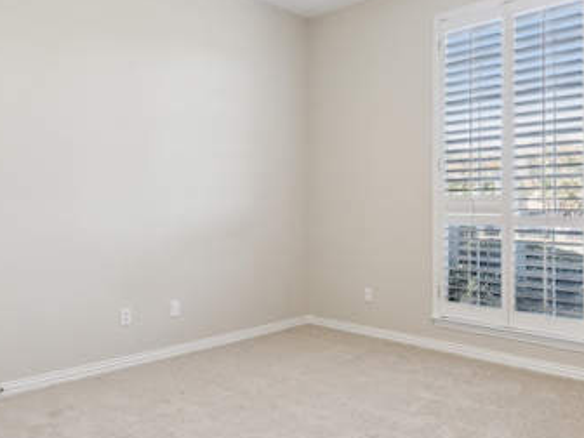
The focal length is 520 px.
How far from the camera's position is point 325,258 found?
4939 mm

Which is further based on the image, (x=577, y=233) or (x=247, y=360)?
(x=247, y=360)

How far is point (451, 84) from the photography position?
3.90 metres

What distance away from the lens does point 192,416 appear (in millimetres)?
2883

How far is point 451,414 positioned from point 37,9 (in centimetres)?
342

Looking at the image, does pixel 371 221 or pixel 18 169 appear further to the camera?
pixel 371 221

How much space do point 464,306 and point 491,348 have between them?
347 millimetres

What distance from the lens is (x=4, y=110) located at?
3.24 metres

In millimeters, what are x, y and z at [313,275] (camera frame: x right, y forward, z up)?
(225, 5066, -541)

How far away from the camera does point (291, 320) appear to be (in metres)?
4.96

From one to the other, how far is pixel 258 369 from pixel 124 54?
2382 millimetres

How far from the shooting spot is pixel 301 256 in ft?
16.6

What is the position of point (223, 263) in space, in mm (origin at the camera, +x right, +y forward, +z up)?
(-552, 4418, -363)

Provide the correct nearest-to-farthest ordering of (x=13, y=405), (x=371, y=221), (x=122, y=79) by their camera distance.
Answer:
(x=13, y=405)
(x=122, y=79)
(x=371, y=221)

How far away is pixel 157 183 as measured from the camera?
3.96 meters

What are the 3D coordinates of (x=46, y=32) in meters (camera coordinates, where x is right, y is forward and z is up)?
(-1.52, 3.40, 1.17)

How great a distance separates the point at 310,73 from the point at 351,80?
556 millimetres

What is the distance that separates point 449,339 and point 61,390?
105 inches

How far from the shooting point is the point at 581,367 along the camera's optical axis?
10.6 feet

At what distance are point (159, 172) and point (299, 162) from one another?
152cm

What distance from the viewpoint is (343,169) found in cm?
477

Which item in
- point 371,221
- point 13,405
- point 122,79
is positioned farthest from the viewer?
point 371,221

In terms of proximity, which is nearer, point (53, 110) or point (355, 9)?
point (53, 110)
